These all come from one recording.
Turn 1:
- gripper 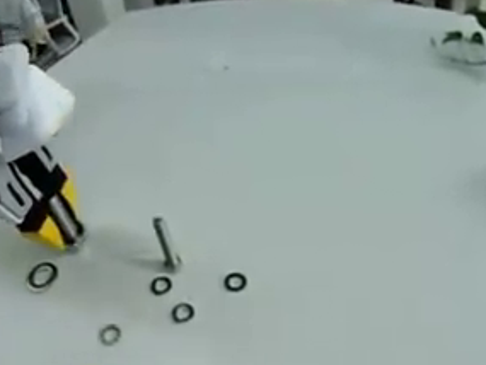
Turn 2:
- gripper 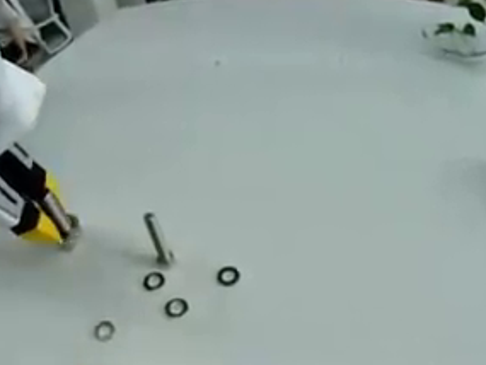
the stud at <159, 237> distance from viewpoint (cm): 28.6
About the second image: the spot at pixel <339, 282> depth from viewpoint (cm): 28.3
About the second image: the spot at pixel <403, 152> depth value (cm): 40.0
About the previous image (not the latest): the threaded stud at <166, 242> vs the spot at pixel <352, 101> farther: spot at pixel <352, 101>
